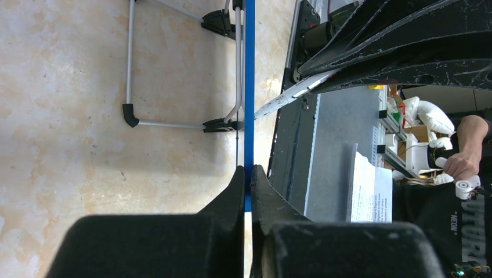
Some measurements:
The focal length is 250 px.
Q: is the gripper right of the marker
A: no
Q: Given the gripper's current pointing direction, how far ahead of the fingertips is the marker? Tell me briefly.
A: 6.9 centimetres.
